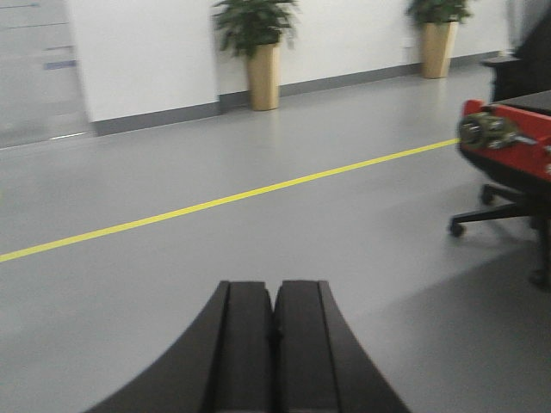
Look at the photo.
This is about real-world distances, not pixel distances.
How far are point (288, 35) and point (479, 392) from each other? It's about 3.31 m.
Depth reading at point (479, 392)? It's 1.12 m away.
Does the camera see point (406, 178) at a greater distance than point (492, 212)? yes
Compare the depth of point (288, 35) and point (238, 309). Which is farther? The farther one is point (288, 35).
